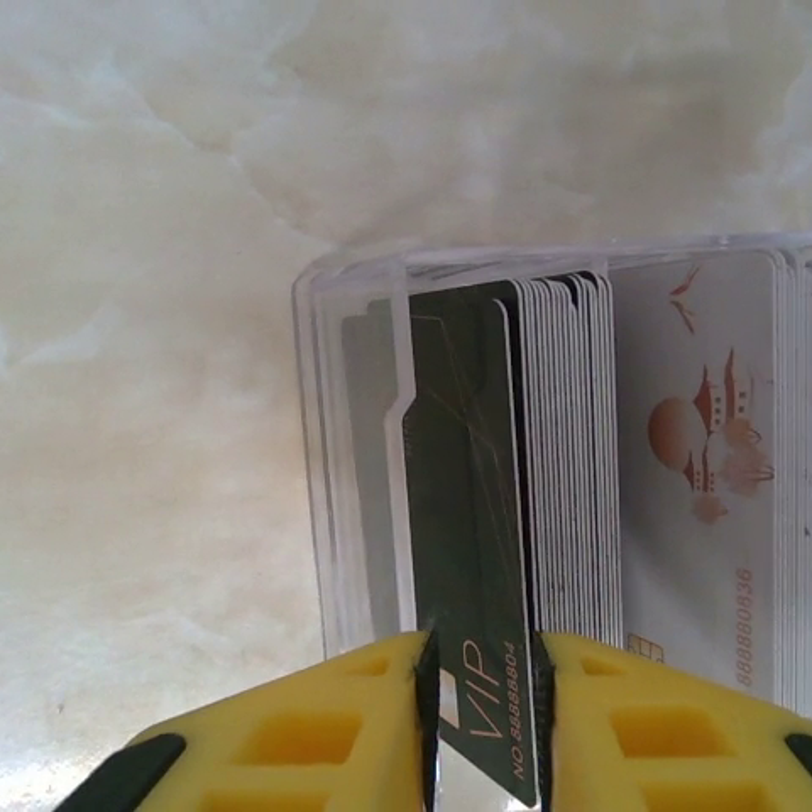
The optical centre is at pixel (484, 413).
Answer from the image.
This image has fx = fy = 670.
from the fingertips to the dark VIP card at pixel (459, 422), what's the x, y, z offset in inches? axes are x right, y down, z forward. -> (-0.2, -1.3, 0.2)
